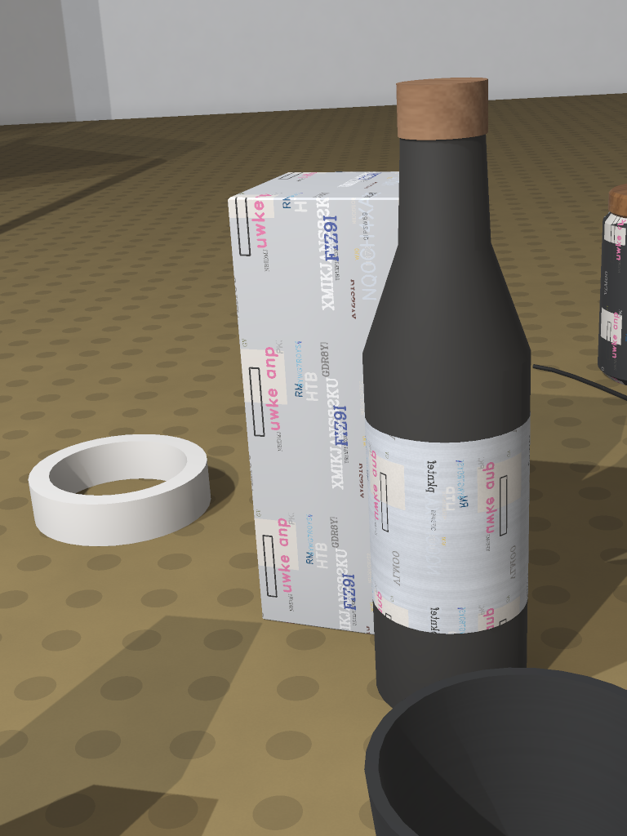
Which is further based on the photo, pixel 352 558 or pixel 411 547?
pixel 352 558

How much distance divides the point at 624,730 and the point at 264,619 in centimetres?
25.5

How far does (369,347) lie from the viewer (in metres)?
0.39

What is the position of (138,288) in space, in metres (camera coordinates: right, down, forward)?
(-0.177, -0.131, 1.109)

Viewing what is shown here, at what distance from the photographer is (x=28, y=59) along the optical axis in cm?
296.6

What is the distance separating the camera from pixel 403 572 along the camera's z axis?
0.40m

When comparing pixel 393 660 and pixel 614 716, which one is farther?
pixel 393 660

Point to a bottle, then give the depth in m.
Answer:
(446, 412), 0.369 m

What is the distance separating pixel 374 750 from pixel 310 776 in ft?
0.52

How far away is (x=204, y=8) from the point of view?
2883 mm

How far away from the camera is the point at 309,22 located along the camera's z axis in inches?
113.16

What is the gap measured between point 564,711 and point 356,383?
0.20 m

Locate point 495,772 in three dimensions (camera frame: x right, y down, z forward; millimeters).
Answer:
(45, 88, 272)

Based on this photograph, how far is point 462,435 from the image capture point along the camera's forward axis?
1.219ft

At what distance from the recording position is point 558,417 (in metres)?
0.71

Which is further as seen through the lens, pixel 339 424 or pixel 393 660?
pixel 339 424

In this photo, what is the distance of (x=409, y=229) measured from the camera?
36.8 centimetres
